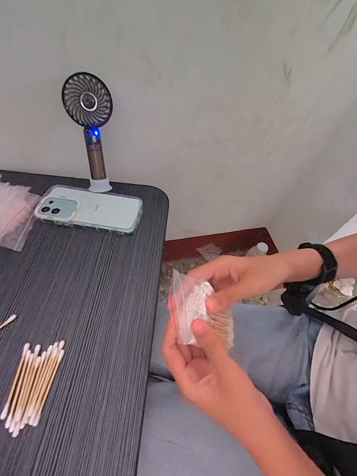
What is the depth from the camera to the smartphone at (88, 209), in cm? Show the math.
Edge pixels: (39, 201), (141, 217)
Real span across the view ≈ 17.7 cm
Span in the image = √((141 − 39)² + (217 − 201)²) = 103 px
Focal length ≈ 220 px
Distance = focal length × real span ÷ span in the image = 220 × 17.7 ÷ 103 = 37.8 cm
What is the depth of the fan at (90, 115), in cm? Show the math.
Edge pixels: (74, 73), (111, 190)
Real span across the view ≈ 20.3 cm
Span in the image = √((111 − 74)² + (190 − 73)²) = 123 px
Distance = focal length × real span ÷ span in the image = 220 × 20.3 ÷ 123 = 36.3 cm
